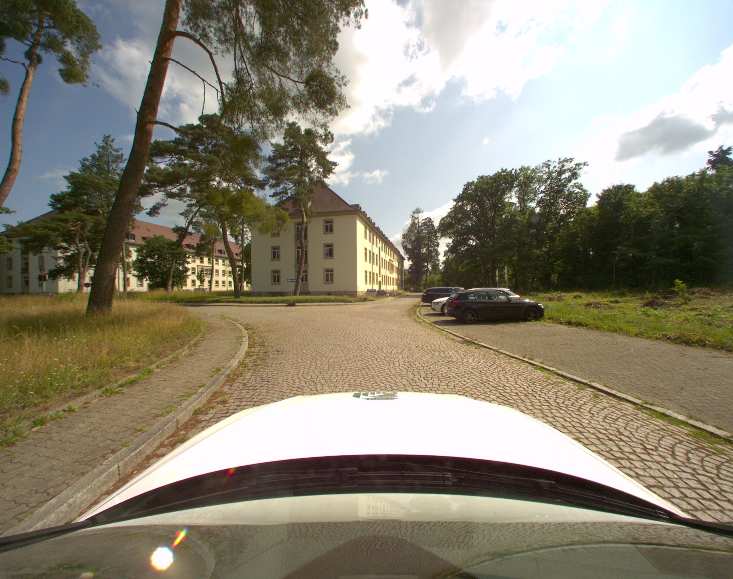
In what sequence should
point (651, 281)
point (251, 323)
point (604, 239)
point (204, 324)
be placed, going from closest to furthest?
1. point (204, 324)
2. point (251, 323)
3. point (651, 281)
4. point (604, 239)

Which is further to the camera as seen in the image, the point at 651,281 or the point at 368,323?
the point at 651,281

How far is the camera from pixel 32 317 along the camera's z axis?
7.76 m

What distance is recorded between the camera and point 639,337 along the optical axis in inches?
311

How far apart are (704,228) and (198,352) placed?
2125 inches

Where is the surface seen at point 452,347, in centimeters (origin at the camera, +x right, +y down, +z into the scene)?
(206, 150, 706)

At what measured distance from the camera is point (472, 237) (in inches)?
2114

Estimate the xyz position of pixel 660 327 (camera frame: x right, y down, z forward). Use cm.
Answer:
(880, 120, 835)

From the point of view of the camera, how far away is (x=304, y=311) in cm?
1764

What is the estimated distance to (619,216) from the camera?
47413 mm

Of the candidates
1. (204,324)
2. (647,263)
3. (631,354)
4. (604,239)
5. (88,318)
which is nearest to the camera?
(631,354)

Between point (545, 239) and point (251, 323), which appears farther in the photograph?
point (545, 239)

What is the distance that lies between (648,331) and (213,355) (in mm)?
11993

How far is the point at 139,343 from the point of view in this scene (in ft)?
19.1

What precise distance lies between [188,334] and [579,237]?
6115 centimetres

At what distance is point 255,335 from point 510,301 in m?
10.3

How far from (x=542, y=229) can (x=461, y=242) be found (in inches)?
539

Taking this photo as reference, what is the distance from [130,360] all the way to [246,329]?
5758 mm

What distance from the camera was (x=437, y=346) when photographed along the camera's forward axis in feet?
23.1

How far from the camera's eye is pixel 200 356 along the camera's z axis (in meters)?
6.02

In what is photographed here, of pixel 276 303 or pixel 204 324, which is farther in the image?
pixel 276 303

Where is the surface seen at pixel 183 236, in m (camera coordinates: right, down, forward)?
(-22.55, -6.06, 32.97)

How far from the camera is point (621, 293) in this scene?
109ft
